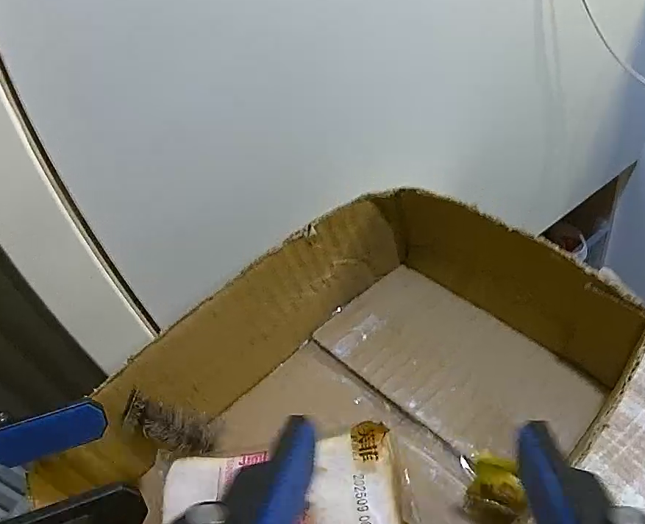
Operator: Between point 110,434 and point 489,486, how far is it?
A) 400 mm
B) 124 mm
C) 271 mm
D) 183 mm
Robot: D)
Operator: Point 613,18 and point 53,519: which of them is farther from the lens?
A) point 613,18
B) point 53,519
Robot: A)
Operator: If I'm looking through this camera, how far away is point 471,433?
A) 625 mm
B) 1124 mm
C) 193 mm
D) 347 mm
Robot: C)
Operator: Less than 400 mm between the lens and point 110,434?
A) No
B) Yes
Robot: B)
Operator: How far is point 446,242 from where the picture was taken?
A) 398 mm
B) 250 mm
Robot: B)
Operator: What's the camera depth reading for point 52,407?
A) 122 mm
B) 69 mm
C) 377 mm
D) 214 mm
Robot: C)
